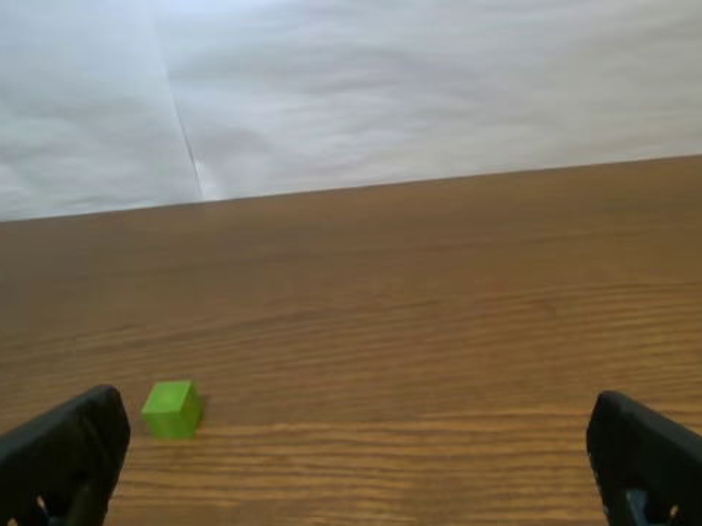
Question: Determine the physical width of the green cube. A rough figure will do.
Answer: Around 4 centimeters.

Question: distance from camera to the green cube? A rough figure will do.
Answer: Around 31 centimeters.

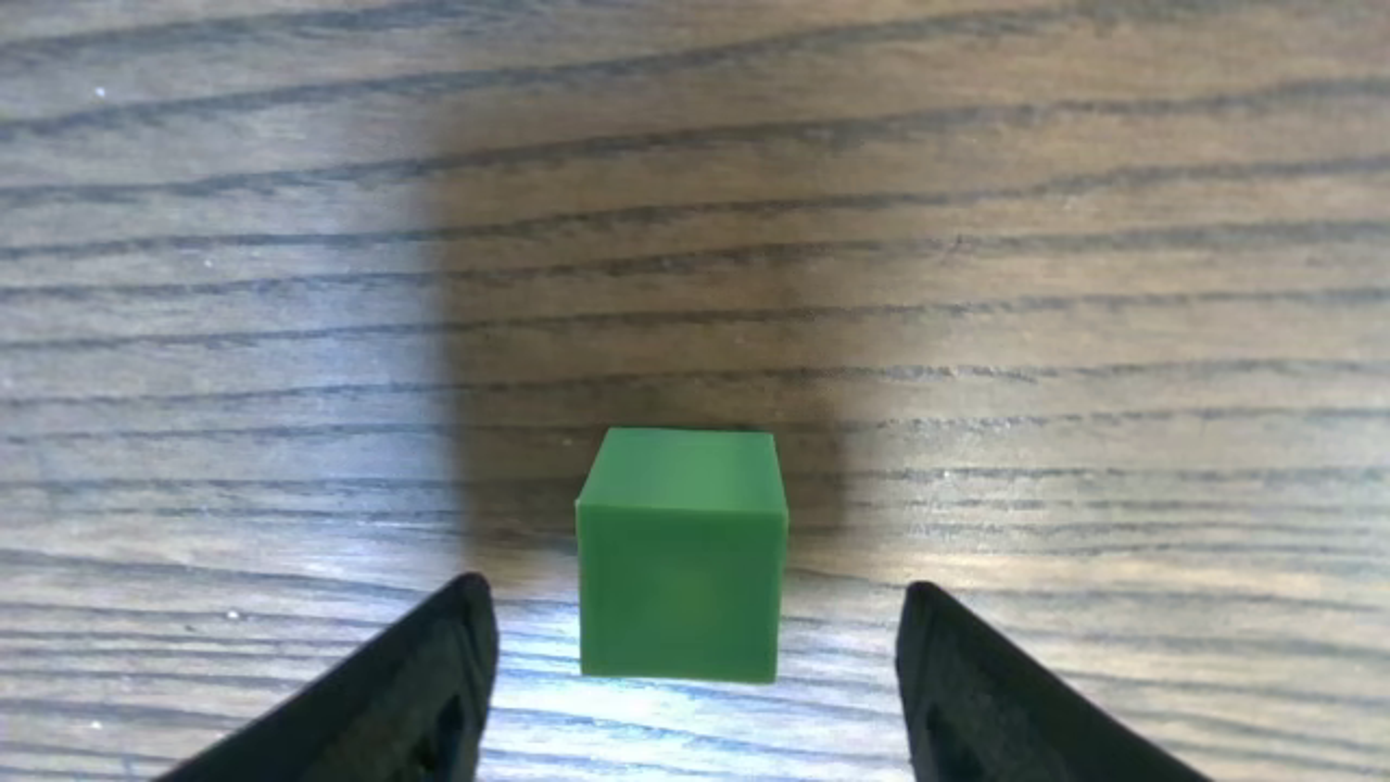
Question: distance from camera to the green cube? A rough figure will do.
Answer: Around 9 centimeters.

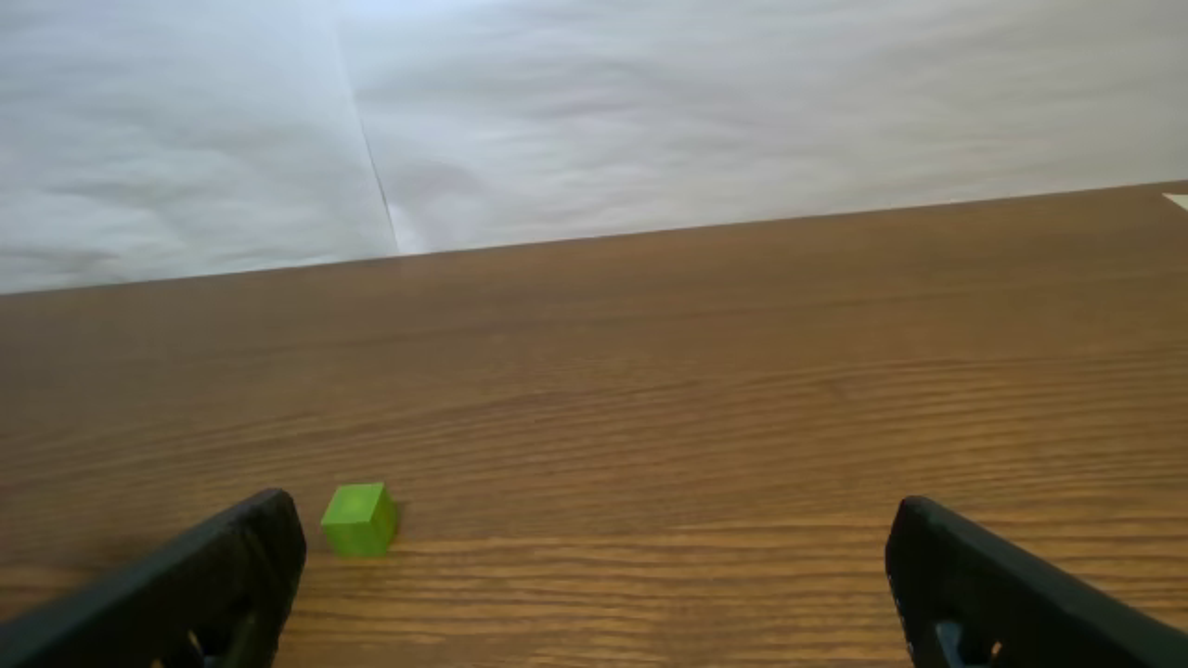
Question: distance from camera to the green cube? A rough figure will do.
Answer: Around 31 centimeters.

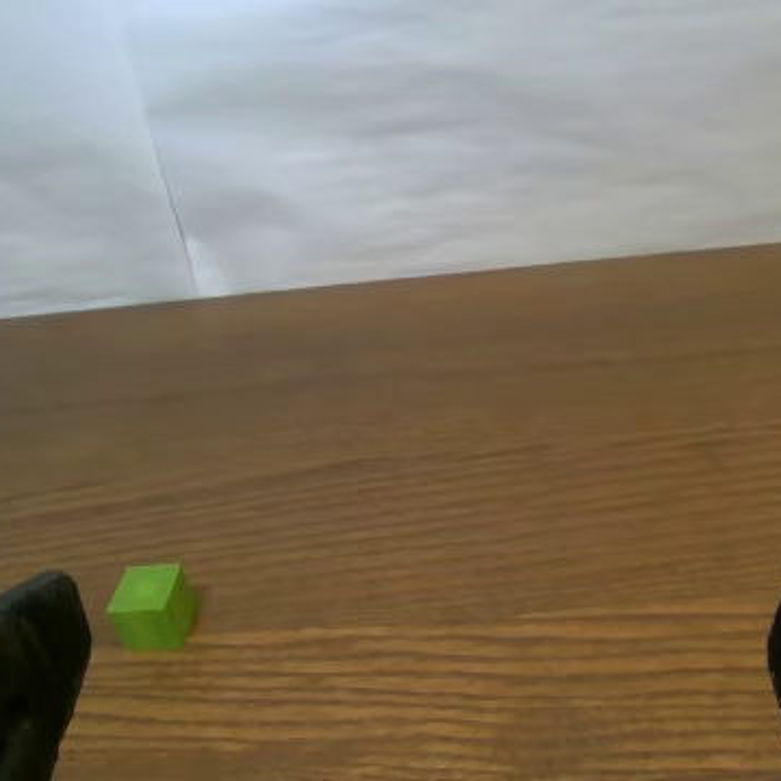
Question: distance from camera to the green cube? A rough figure will do.
Answer: Around 31 centimeters.

